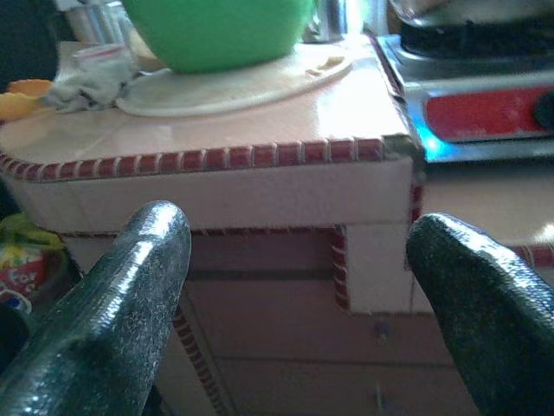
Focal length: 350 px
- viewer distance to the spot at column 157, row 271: 75 mm
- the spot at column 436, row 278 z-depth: 86 mm
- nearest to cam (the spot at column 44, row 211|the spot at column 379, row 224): the spot at column 379, row 224
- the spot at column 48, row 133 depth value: 411 mm
